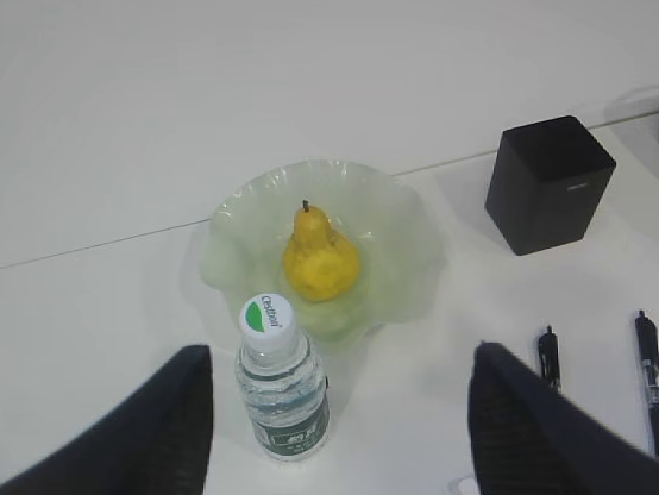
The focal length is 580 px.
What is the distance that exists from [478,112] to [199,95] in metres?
0.359

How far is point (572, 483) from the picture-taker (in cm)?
7.5

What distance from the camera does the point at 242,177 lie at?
66.5 cm

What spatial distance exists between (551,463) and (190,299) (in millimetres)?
509

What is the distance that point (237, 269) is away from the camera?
544 millimetres

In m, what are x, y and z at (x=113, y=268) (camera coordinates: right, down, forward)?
(-0.217, 0.021, 0.592)

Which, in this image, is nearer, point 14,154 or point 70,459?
point 70,459

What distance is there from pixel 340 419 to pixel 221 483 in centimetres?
10.4

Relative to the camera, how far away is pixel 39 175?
0.682 meters

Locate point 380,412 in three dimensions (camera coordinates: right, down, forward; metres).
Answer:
(0.042, 0.135, 0.486)

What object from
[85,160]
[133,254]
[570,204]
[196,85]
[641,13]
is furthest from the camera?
[641,13]

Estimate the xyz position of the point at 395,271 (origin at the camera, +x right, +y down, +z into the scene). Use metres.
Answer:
(0.064, 0.023, 0.562)

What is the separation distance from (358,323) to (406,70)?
397 millimetres

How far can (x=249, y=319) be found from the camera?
0.339 metres

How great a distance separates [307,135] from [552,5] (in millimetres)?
442

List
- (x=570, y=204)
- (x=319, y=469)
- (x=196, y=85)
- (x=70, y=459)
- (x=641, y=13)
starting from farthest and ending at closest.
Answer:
(x=641, y=13)
(x=196, y=85)
(x=570, y=204)
(x=319, y=469)
(x=70, y=459)

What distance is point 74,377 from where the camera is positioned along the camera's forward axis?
1.700 ft

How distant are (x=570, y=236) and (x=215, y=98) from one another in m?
0.463

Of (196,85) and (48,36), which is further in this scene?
(48,36)

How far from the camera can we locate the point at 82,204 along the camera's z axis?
0.651m

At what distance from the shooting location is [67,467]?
7.6cm

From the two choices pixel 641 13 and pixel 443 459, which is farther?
pixel 641 13

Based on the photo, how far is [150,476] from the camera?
85 mm
